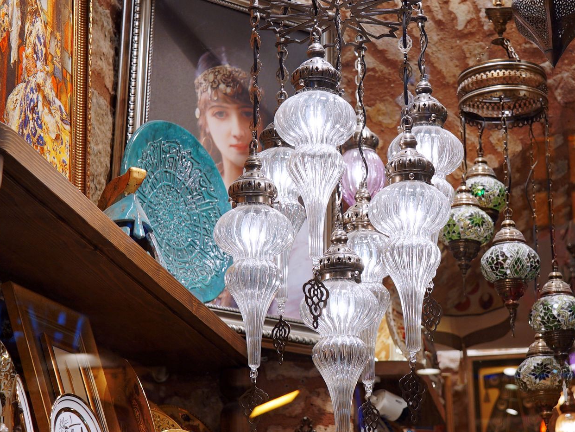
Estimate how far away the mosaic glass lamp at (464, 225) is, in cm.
304.7
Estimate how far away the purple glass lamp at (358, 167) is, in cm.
227.9
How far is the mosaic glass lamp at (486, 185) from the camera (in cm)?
332.8
